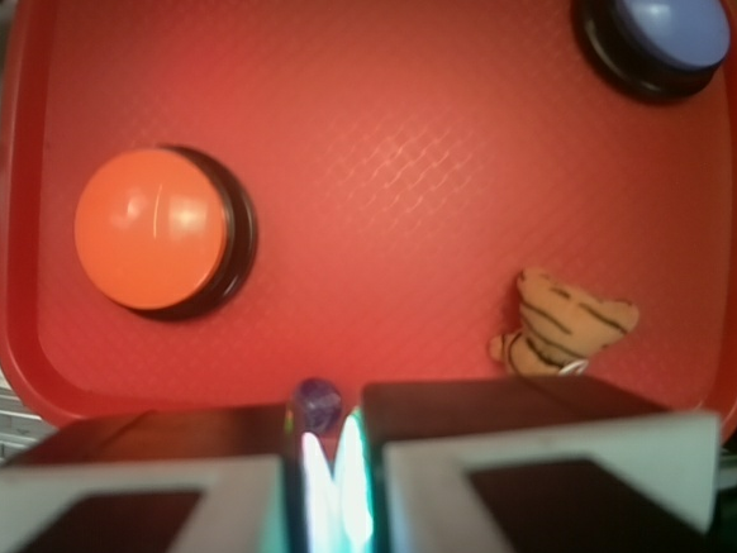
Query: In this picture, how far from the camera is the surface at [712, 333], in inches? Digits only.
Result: 8.5
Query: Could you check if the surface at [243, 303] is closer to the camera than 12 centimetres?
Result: nope
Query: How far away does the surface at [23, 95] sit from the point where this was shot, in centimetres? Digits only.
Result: 18.6
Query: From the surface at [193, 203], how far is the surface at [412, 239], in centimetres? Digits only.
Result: 10.2
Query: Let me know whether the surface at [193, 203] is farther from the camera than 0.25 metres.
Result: nope
